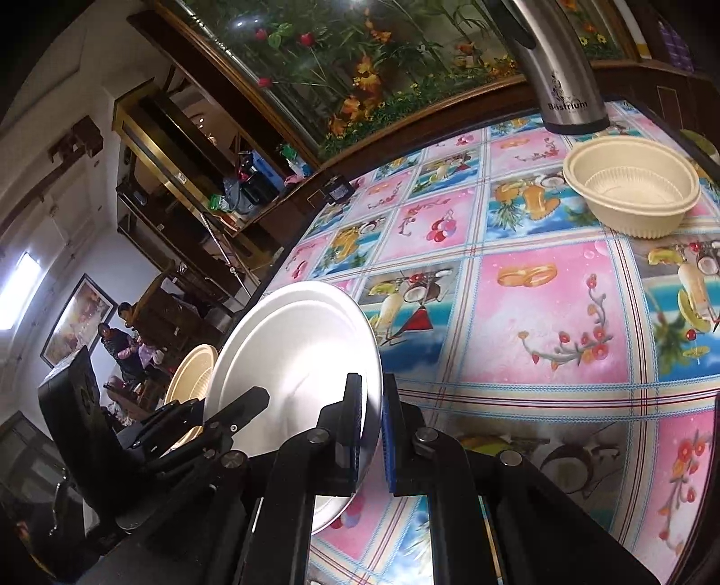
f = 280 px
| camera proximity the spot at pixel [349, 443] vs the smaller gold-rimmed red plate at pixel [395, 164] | not in view |
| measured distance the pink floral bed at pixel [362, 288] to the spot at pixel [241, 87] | no pink floral bed in view |
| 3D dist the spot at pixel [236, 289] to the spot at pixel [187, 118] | 232.0 centimeters |
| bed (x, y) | can't see any bed |
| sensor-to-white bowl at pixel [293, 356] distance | 19.0 centimeters |
